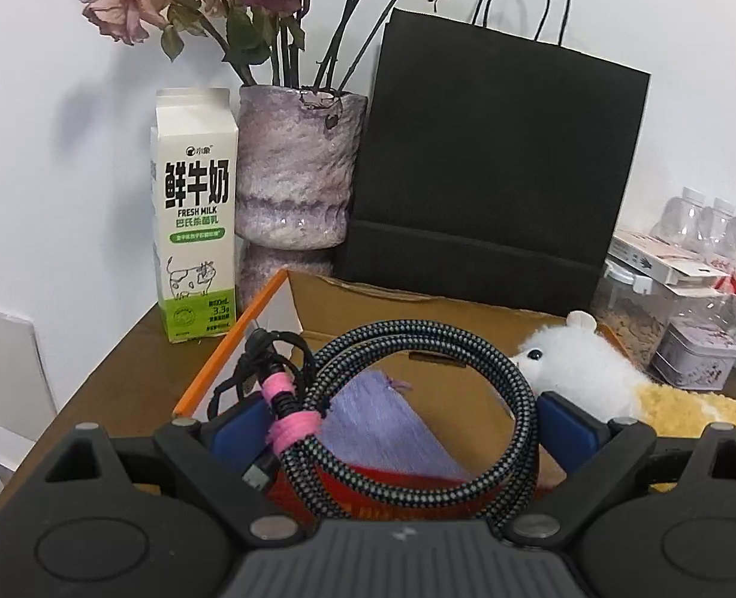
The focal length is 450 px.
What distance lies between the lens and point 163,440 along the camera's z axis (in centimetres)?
8.6

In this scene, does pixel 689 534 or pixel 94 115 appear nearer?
pixel 689 534

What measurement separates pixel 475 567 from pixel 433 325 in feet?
0.385

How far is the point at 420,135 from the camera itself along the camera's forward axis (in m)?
0.377

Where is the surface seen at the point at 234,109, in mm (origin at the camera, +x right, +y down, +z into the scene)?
(-134, -184, 399)

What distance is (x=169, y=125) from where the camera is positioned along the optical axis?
328 millimetres

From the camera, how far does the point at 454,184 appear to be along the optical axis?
392 millimetres

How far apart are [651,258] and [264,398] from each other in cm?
41.9

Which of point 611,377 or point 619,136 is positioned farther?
point 619,136

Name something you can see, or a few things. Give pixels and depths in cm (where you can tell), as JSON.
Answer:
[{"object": "open cardboard box", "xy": [361, 302], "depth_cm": 42.9}, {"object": "purple cloth", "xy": [385, 428], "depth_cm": 33.4}, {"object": "plush sheep", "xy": [601, 386], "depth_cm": 15.6}, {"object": "coiled braided cable", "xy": [510, 395]}, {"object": "milk carton", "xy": [196, 224], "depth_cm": 37.1}, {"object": "black paper bag", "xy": [487, 188], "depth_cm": 39.0}]

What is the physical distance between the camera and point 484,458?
1.068 feet

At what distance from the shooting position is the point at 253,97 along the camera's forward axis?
1.177 feet

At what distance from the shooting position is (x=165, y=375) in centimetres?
36.1

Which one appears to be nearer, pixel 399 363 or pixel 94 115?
pixel 399 363

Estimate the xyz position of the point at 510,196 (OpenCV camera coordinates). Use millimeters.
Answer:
(130, -95, 390)

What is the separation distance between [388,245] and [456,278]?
73mm

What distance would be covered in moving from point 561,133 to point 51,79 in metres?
0.656

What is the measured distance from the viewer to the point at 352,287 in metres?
0.424
